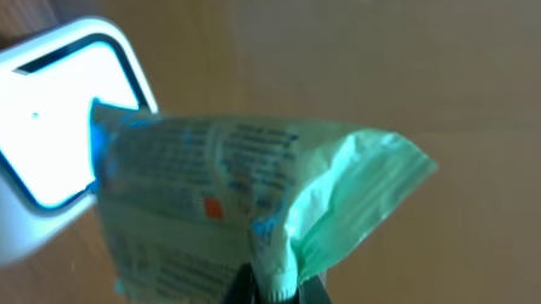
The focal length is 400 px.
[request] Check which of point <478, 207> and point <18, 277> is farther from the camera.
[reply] point <478, 207>
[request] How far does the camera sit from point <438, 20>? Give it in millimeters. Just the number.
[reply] 232
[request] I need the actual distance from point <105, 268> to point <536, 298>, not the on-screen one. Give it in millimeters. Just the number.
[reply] 354
